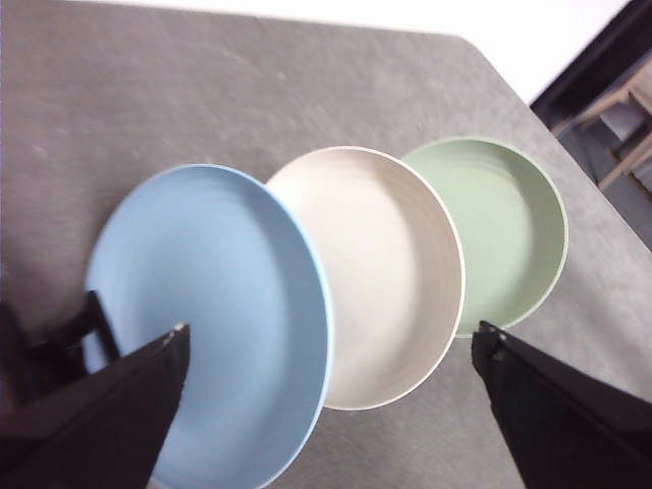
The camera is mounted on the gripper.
Find the distance between the white plate @ <381, 229> and the camera. In millimeters, please. A rough figure will do. Answer in JSON.
Answer:
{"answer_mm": 366}
Left or right: which way must the jaws travel to line up with the green plate @ <505, 206>? Answer in JSON.
Answer:
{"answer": "right"}
For alignment with the white plate @ <381, 229>, is a rightward move of the end effector required? Answer in JSON.
Answer:
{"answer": true}
Which way is the blue plate @ <200, 250> from the gripper, left or right? Answer in JSON.
Answer:
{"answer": "left"}
